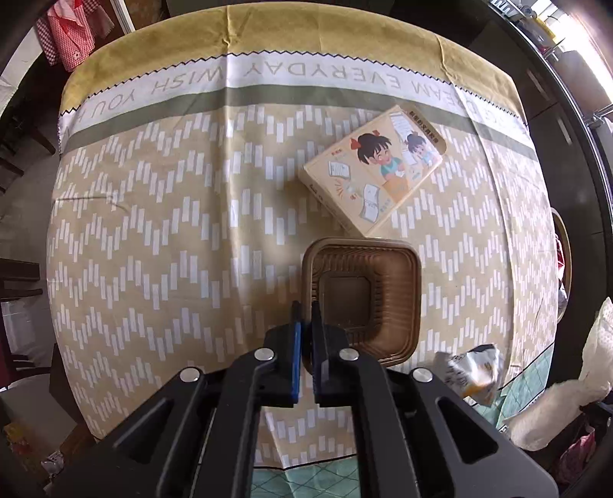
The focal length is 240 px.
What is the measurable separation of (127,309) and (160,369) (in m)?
0.045

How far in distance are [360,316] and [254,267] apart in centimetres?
7.2

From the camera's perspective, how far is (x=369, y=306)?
141 millimetres

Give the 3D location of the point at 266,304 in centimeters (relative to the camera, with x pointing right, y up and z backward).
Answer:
(-2.2, -3.1, -13.3)

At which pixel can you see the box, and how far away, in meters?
(373,174), 0.135 meters

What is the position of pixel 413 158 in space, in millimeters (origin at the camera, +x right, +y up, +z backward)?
(75, 64, -141)

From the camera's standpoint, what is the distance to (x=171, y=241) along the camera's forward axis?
5.09 inches

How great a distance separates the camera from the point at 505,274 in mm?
162

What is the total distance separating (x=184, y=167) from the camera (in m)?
0.134

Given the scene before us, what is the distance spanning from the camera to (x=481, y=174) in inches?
6.65

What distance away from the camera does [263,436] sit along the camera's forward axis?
12.3 centimetres

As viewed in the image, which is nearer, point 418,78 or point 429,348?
point 429,348

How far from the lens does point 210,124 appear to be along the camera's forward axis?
0.139 m

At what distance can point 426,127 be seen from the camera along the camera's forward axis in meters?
0.149

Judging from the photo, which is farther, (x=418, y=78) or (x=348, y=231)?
(x=418, y=78)

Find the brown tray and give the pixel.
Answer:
[362,295]

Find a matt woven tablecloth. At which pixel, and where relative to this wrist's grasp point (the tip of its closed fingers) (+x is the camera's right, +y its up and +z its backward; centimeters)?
(172, 214), offset (-8.3, 5.8, 0.0)

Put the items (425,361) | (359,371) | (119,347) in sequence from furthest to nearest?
1. (425,361)
2. (119,347)
3. (359,371)

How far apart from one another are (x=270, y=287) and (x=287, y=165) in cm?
7.6

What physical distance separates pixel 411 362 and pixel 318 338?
0.322ft
